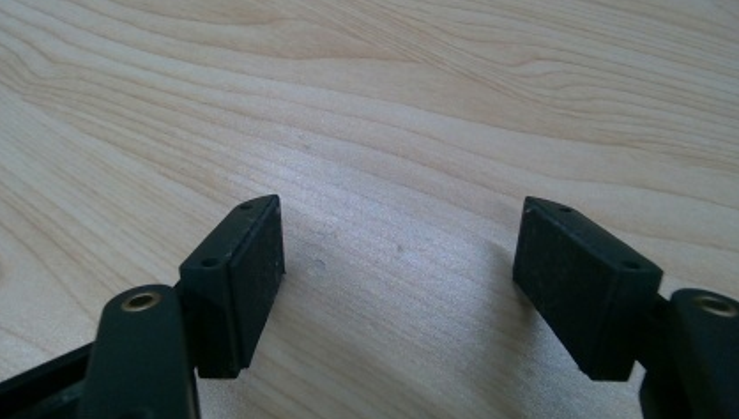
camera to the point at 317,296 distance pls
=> Approx. 10.2 centimetres.
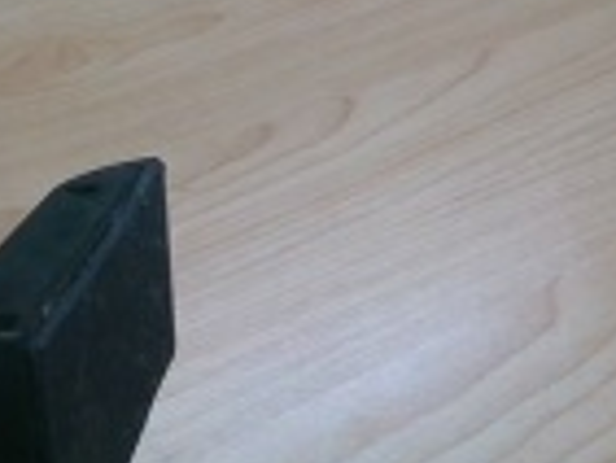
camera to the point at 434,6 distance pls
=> Approx. 37.3 centimetres.
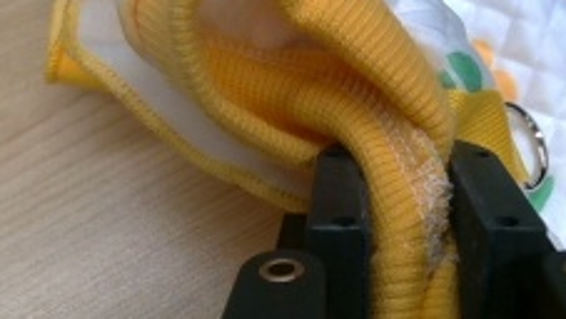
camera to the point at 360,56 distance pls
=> Approx. 8.8 centimetres.
